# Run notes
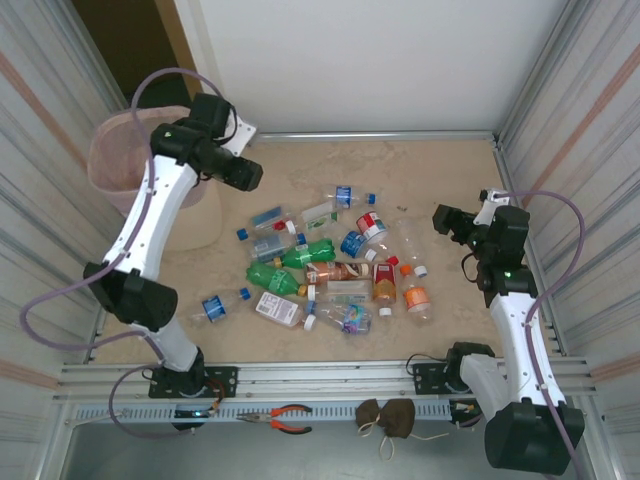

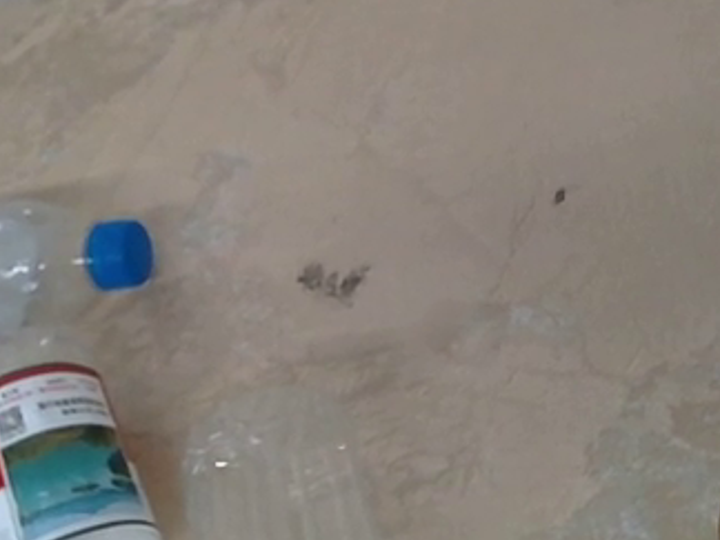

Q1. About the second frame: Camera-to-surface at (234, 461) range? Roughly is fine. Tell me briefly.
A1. Around 14 inches.

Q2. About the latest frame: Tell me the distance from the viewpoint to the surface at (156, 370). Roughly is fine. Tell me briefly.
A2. Depth: 15 inches.

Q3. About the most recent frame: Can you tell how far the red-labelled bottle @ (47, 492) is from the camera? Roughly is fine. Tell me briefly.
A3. It's about 12 inches away.

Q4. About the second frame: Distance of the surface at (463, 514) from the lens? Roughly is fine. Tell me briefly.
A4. About 12 inches from the camera.

